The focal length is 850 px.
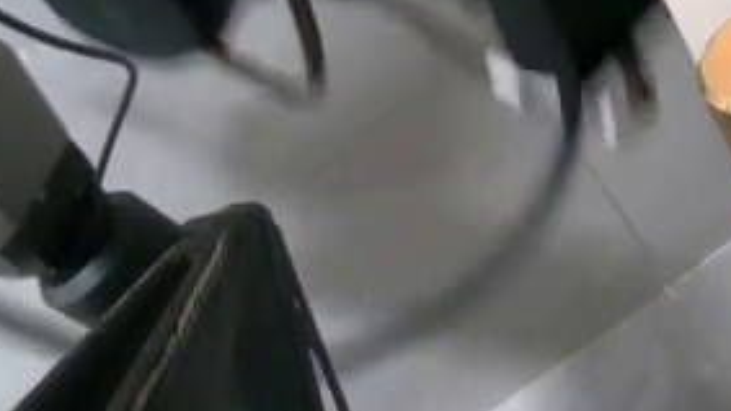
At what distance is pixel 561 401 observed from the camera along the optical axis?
0.91m

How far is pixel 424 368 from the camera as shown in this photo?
918 mm

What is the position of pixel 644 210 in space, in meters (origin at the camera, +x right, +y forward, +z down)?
(0.268, 0.794, 0.004)

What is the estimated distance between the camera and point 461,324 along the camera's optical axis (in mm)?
871

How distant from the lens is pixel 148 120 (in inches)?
28.30

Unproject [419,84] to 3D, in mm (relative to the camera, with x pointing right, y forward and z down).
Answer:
(45, 690, -95)

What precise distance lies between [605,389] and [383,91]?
1.368 ft

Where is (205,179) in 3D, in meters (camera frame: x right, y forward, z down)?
(-0.129, 0.748, -0.020)

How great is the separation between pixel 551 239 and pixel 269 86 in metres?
0.30

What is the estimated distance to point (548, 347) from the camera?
35.87 inches

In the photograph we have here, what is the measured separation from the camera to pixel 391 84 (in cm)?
69.0

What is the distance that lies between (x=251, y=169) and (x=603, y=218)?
1.064 feet

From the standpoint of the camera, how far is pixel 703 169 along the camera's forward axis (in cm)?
77.3

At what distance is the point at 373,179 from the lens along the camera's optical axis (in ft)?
2.44

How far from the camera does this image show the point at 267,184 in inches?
29.66

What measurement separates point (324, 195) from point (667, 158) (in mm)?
312

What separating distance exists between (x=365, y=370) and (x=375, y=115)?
1.099 ft

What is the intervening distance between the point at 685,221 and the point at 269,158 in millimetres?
403
